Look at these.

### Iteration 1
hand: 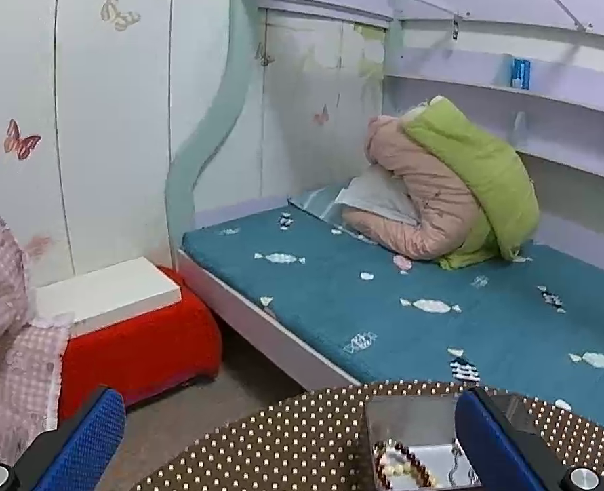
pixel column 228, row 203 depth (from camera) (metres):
1.62

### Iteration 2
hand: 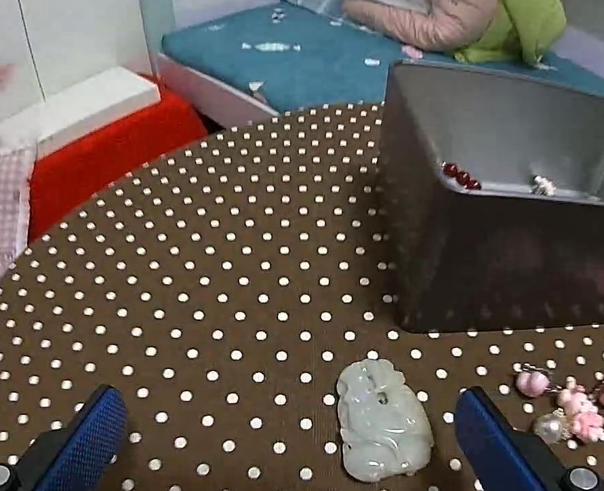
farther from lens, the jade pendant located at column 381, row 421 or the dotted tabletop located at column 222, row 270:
dotted tabletop
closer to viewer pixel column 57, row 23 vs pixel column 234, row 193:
pixel column 234, row 193
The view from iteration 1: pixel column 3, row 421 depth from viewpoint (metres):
0.66

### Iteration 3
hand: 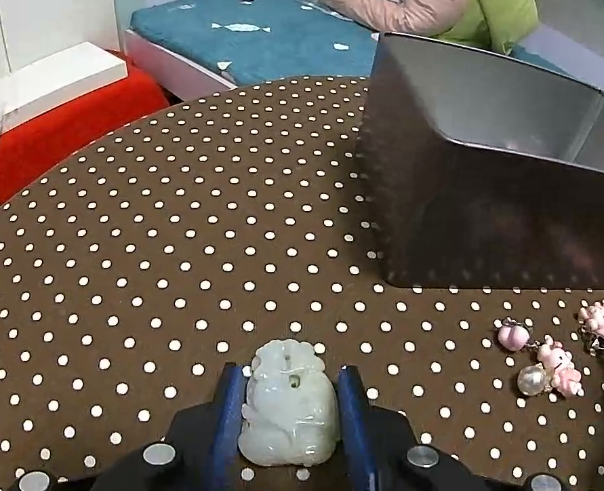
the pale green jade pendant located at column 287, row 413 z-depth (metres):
0.11
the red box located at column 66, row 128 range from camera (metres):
0.90
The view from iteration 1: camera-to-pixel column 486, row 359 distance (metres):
0.90

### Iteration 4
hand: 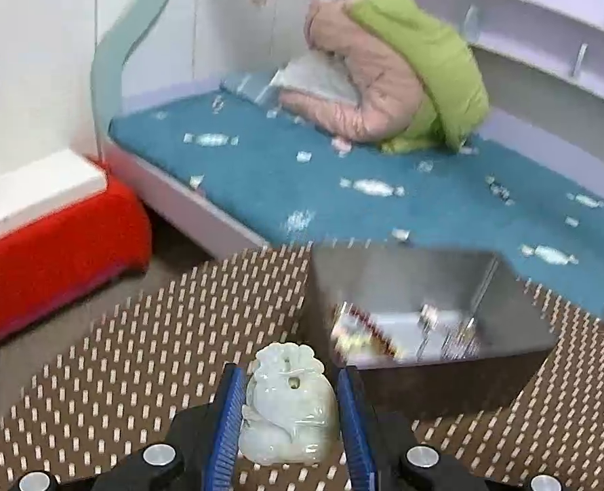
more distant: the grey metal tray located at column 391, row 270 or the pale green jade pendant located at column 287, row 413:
grey metal tray
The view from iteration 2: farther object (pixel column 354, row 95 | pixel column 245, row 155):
pixel column 354, row 95
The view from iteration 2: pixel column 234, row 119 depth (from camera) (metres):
1.03

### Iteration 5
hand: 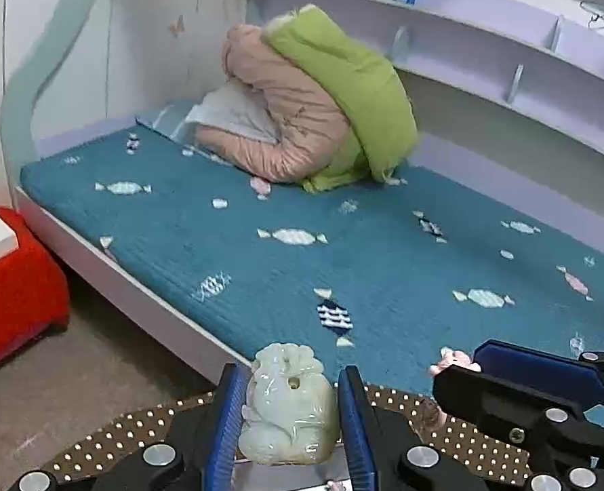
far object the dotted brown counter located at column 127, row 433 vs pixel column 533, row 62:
pixel column 533, row 62
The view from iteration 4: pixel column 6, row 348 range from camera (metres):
0.98
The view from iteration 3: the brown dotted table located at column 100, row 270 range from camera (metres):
0.15
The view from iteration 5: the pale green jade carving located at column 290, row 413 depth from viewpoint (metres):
0.12
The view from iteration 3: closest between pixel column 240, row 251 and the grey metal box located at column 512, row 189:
grey metal box located at column 512, row 189
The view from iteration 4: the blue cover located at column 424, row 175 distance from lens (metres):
1.20
